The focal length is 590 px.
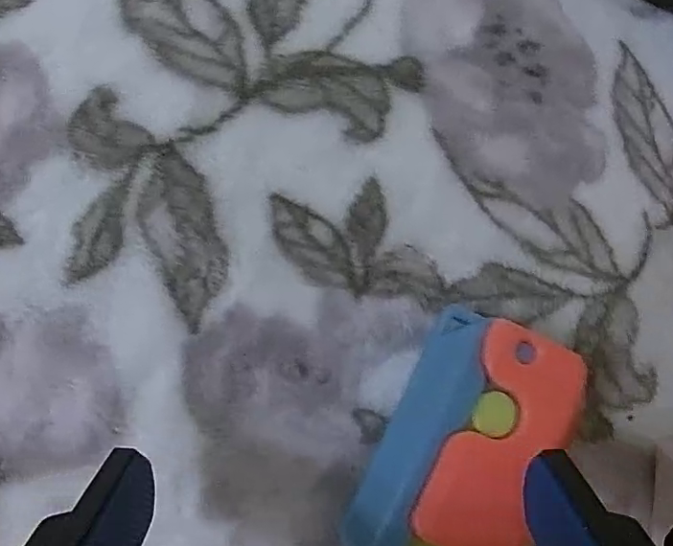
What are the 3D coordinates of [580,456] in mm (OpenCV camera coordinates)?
(66, 49, 144)

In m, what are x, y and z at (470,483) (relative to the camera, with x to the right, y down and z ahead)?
(0.029, 0.046, 0.121)

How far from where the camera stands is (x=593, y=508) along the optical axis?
0.298 ft

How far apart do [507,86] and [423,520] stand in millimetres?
118

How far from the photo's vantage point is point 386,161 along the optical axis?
0.150 m

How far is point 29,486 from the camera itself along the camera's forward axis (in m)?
0.127

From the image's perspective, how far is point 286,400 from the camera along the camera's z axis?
13.8cm

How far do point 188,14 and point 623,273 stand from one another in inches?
5.61

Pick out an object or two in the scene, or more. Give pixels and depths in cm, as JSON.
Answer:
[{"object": "cloth", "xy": [51, 124], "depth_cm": 14.2}]

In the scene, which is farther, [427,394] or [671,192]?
[671,192]

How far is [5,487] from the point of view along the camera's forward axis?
12.6 centimetres

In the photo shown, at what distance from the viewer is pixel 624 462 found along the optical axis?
145 mm

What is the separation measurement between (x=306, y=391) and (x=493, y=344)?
4.6cm

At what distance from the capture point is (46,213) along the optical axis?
0.138m

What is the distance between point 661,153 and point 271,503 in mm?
152

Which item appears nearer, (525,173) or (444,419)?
(444,419)

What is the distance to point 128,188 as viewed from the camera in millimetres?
141

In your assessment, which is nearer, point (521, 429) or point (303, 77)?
point (521, 429)
